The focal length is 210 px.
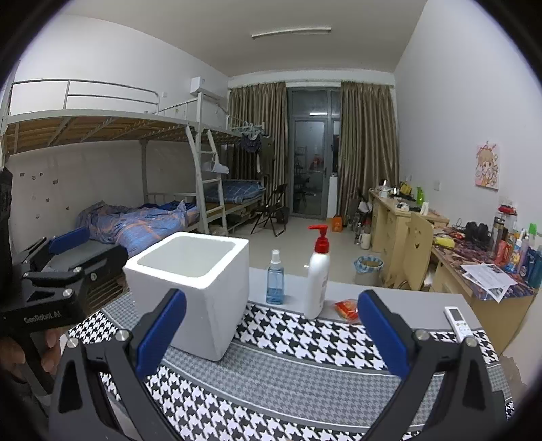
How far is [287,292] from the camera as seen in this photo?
0.505 metres

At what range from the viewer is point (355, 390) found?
0.758 feet

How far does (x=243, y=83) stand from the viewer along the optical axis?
3559 mm

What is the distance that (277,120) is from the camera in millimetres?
3560

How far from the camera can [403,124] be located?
102.08 inches

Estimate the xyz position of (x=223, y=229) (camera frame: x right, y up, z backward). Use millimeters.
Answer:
(-547, 18, -2348)

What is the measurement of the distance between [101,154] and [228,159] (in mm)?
2745

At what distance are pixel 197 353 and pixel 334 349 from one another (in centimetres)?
24.1

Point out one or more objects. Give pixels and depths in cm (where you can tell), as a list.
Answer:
- small orange-red soft packet [346, 308]: 40.7 cm
- white remote [458, 321]
- white pump bottle [317, 282]: 37.7 cm
- foam box [193, 288]: 24.2 cm
- cloth [305, 343]: 34.4 cm
- blue spray bottle [274, 282]: 44.7 cm

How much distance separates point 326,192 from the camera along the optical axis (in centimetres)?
381.7

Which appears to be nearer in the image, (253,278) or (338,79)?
(253,278)

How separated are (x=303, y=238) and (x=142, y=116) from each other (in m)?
2.538

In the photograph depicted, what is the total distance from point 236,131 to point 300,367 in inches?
125.60

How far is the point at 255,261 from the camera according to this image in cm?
232.6

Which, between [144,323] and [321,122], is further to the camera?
[321,122]

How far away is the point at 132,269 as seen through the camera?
0.870 ft

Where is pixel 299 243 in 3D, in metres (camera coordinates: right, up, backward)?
(0.394, -0.165, -2.849)

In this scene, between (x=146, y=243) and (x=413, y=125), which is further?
(x=413, y=125)
